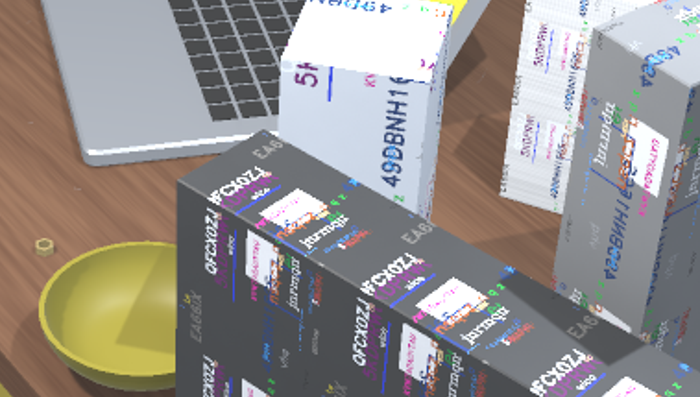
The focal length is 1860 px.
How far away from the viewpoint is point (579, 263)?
31.30 inches

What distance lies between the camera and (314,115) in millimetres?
904

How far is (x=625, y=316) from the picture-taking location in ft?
2.570

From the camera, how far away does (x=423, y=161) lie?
92.0 centimetres

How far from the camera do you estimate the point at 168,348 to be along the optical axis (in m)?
0.999

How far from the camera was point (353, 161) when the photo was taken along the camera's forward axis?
0.915 m

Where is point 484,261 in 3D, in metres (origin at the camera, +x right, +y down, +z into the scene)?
(0.057, 0.027, 0.788)

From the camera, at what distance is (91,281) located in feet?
3.340

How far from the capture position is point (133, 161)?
3.721 feet

